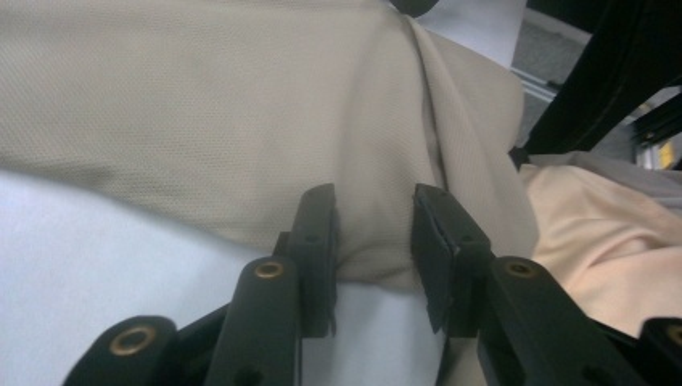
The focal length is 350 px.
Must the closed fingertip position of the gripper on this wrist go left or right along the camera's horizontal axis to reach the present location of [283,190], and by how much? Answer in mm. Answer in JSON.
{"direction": "left", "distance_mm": 26}

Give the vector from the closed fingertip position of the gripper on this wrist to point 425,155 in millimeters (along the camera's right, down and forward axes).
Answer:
(18, -20, 1)

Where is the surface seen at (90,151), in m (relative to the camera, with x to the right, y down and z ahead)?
(-0.065, -0.011, 0.090)

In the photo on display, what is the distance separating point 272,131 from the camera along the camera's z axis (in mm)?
106

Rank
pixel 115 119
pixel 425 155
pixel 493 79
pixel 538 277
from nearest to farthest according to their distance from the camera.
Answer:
pixel 538 277 < pixel 115 119 < pixel 425 155 < pixel 493 79

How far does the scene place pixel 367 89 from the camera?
0.419ft

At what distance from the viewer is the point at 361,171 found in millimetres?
106

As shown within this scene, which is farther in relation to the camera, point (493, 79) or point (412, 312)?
point (493, 79)

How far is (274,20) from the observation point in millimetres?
134

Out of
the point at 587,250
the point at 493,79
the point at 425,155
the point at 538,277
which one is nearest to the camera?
the point at 538,277

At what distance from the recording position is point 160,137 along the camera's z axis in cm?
9.5

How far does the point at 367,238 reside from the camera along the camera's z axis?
0.318ft

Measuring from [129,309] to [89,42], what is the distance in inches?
3.04

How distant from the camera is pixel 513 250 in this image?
11.4 centimetres

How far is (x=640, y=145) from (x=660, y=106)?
144 millimetres

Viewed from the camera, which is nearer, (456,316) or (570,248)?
(456,316)

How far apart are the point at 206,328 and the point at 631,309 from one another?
0.734 ft

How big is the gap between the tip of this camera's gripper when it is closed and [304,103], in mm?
43

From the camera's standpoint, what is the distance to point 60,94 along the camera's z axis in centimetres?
9.3

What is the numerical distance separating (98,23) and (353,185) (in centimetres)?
8.9

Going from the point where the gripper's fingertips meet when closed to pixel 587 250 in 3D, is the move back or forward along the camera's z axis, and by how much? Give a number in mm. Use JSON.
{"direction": "forward", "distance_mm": 103}

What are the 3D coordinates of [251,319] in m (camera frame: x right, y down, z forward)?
(-0.014, 0.020, 0.056)

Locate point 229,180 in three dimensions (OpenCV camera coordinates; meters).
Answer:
(-0.031, -0.003, 0.095)

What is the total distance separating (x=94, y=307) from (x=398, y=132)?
0.10 m

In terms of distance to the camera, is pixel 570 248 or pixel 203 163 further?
pixel 570 248

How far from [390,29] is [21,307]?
0.518ft

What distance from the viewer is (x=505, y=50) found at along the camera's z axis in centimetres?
17.6
